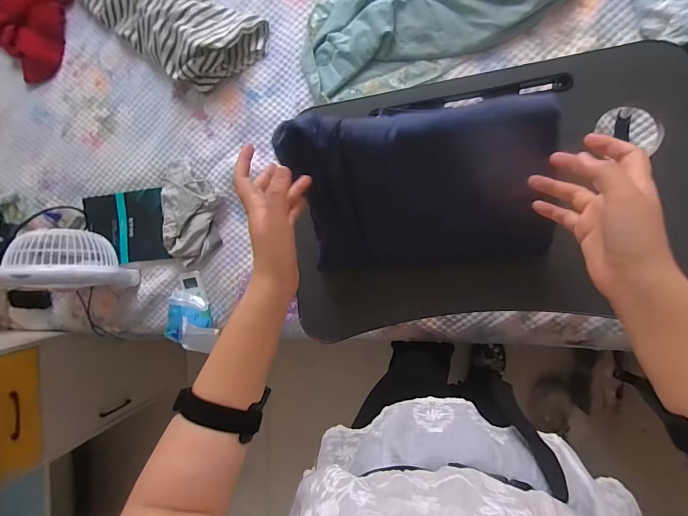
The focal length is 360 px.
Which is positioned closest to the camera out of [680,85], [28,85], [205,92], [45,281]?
[680,85]

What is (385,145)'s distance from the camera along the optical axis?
43.6 centimetres

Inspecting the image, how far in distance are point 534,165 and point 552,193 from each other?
0.06 meters

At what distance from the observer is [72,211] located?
102.4 centimetres

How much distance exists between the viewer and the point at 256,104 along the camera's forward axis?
0.91 m

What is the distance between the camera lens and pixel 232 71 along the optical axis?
36.03 inches

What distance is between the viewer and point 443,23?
0.78m

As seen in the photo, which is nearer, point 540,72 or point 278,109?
point 540,72

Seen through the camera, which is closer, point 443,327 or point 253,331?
point 253,331

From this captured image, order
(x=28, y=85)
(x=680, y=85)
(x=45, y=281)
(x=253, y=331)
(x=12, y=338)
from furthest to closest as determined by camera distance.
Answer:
(x=12, y=338)
(x=28, y=85)
(x=45, y=281)
(x=680, y=85)
(x=253, y=331)

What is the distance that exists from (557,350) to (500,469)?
1.12m

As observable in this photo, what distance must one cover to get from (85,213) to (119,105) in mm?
314

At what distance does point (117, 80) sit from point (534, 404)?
1.65 m

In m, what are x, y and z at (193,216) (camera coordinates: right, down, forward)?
(-0.381, -0.105, 0.919)

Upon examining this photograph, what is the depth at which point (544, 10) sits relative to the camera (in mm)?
757

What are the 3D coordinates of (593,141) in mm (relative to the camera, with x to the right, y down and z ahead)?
(241, -113, 352)

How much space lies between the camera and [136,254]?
3.299 ft

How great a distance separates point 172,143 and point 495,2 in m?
0.83

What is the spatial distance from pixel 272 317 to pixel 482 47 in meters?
0.75

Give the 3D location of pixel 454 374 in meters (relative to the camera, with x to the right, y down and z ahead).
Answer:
(0.361, 0.380, 1.188)

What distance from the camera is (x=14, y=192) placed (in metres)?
1.01

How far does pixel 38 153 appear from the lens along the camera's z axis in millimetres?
1020

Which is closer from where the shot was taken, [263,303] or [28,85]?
[263,303]
